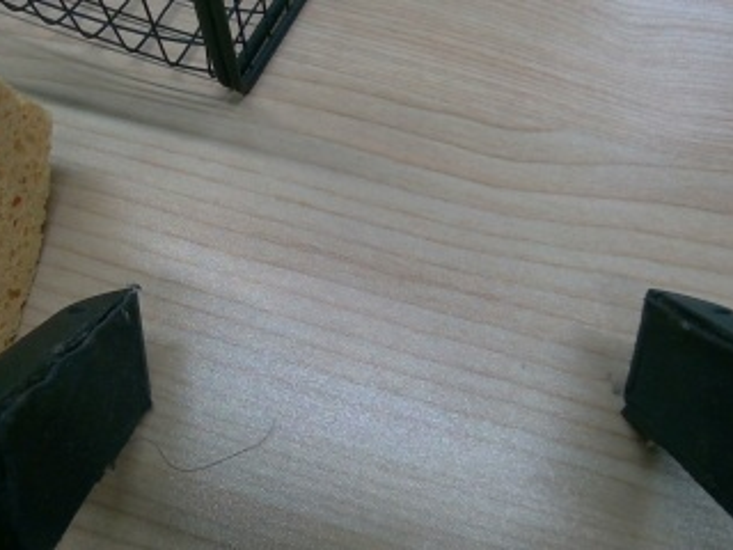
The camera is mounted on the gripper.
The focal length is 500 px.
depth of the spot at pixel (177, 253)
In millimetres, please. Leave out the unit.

108

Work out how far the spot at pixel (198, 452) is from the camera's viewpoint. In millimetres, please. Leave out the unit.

91

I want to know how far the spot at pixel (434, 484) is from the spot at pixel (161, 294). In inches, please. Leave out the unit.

2.6

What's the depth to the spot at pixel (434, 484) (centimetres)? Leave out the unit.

9.0

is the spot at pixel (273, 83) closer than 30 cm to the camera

Yes

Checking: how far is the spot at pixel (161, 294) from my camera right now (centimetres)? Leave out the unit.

10.4

